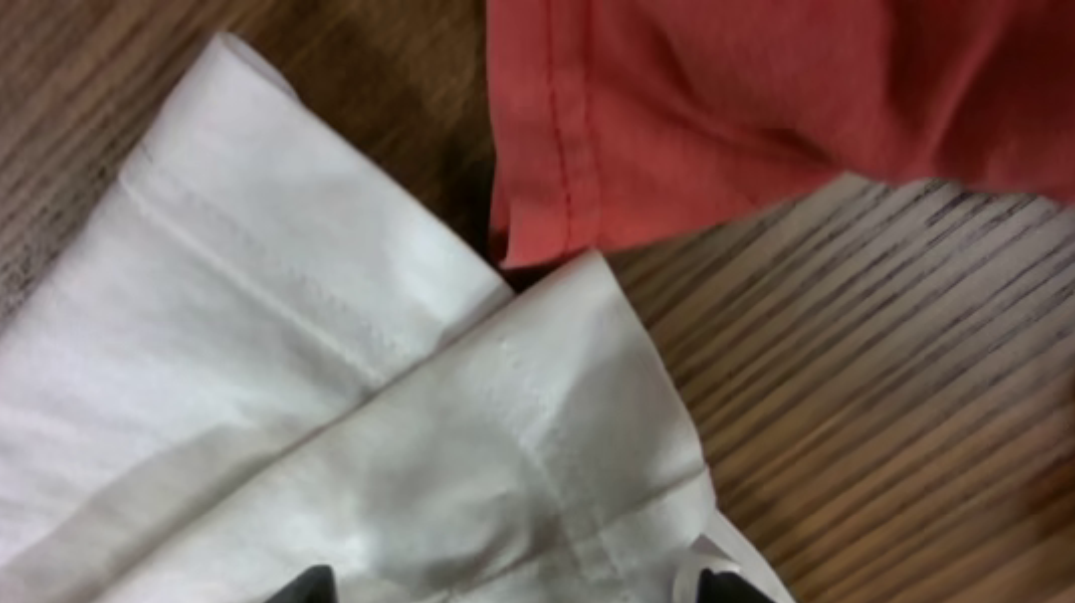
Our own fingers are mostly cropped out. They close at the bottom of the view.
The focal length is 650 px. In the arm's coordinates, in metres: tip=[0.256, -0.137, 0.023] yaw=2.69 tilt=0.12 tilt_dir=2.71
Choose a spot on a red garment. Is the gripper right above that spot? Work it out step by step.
Red garment: pixel (684, 109)
Going straight down, the gripper lands at: (517, 512)
Offset right in the picture: about 0.023 m
Offset up in the picture: about 0.065 m
Picture right, in the arm's axes = (cos(yaw), sin(yaw)) = (cos(2.69), sin(2.69)) = (-0.900, 0.436)
Picture up, in the arm's axes = (-sin(yaw), cos(yaw)) = (-0.436, -0.900)
Move = offset right * picture right + offset up * picture up = 0.023 * (-0.900, 0.436) + 0.065 * (-0.436, -0.900) = (-0.049, -0.048) m
Target = tip + move = (0.256, -0.137) + (-0.049, -0.048) = (0.207, -0.185) m
Length of the move = sqrt((-0.049)^2 + (-0.048)^2) = 0.069 m
Lined up (within 0.02 m)? 0.069 >= 0.02, so no
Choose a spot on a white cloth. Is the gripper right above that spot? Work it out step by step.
White cloth: pixel (272, 394)
Going straight down, the gripper lands at: (517, 512)
Offset right in the picture: about -0.040 m
Offset up in the picture: about 0.021 m
Picture right, in the arm's axes = (cos(yaw), sin(yaw)) = (cos(2.69), sin(2.69)) = (-0.900, 0.436)
Picture up, in the arm's axes = (-sin(yaw), cos(yaw)) = (-0.436, -0.900)
Move = offset right * picture right + offset up * picture up = -0.040 * (-0.900, 0.436) + 0.021 * (-0.436, -0.900) = (0.027, -0.036) m
Target = tip + move = (0.256, -0.137) + (0.027, -0.036) = (0.283, -0.173) m
Length of the move = sqrt(0.027^2 + (-0.036)^2) = 0.045 m
Lined up (within 0.02 m)? 0.045 >= 0.02, so no
